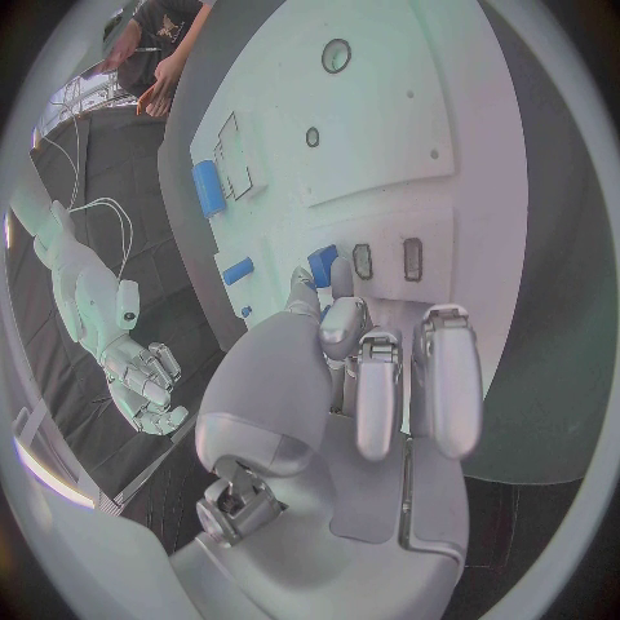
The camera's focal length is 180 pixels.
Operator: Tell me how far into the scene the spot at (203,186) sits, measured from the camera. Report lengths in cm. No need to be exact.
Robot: About 19 cm
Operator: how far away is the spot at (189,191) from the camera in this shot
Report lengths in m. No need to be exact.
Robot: About 0.29 m
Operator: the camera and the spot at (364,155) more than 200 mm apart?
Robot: No
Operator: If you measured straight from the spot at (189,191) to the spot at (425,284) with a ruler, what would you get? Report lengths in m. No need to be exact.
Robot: About 0.43 m
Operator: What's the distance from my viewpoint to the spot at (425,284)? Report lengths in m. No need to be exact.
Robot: About 0.10 m
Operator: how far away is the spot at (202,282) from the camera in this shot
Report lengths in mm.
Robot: About 444 mm
